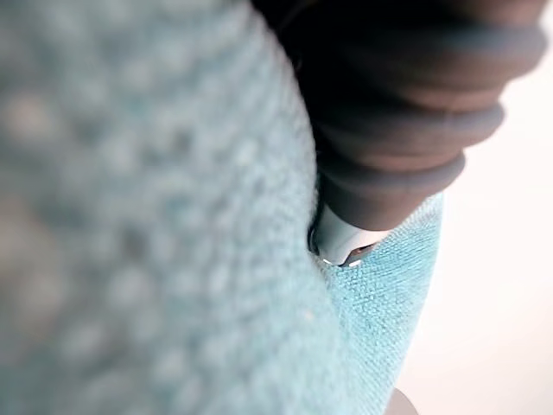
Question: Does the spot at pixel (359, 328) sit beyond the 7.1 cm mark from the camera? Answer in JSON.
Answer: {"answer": true}

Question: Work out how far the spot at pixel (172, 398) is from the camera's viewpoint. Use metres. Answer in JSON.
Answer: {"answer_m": 0.038}

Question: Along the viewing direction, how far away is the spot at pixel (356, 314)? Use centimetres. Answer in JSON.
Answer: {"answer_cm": 9.9}

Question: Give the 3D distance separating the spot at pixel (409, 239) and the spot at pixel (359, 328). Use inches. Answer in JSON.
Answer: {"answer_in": 1.6}

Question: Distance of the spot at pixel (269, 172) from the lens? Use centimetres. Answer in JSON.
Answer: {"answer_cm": 5.7}

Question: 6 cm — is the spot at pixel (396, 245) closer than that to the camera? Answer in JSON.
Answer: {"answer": false}

